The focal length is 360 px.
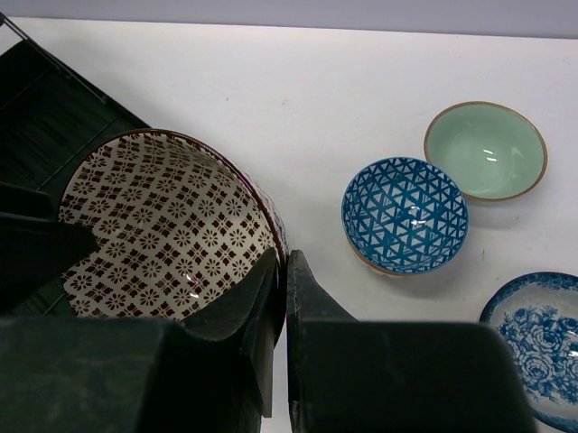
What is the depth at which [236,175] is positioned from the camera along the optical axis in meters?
0.139

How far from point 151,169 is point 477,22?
51.1 cm

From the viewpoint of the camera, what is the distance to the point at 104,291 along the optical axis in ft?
0.590

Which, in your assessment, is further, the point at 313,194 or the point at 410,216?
the point at 313,194

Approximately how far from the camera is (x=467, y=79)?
0.473 meters

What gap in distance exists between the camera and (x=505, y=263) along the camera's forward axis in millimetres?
377

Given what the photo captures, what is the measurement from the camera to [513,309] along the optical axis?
0.319 meters

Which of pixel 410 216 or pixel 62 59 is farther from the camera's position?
pixel 62 59

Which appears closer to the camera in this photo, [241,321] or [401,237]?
[241,321]

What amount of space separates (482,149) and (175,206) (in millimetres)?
353

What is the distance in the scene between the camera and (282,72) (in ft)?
1.674

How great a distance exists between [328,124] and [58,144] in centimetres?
35.7

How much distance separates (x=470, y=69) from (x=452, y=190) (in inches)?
9.44

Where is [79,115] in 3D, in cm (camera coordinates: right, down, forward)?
(-29.2, -13.3, 47.5)

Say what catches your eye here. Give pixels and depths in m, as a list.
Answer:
- mint bowl (487,149): 0.398 m
- blue triangle-patterned bowl (405,216): 0.381 m
- blue-and-white floral bowl (537,335): 0.317 m

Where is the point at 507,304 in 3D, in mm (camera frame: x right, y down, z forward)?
(187, 79, 311)

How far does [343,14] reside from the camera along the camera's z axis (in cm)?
51.0

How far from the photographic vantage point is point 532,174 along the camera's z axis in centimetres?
35.4
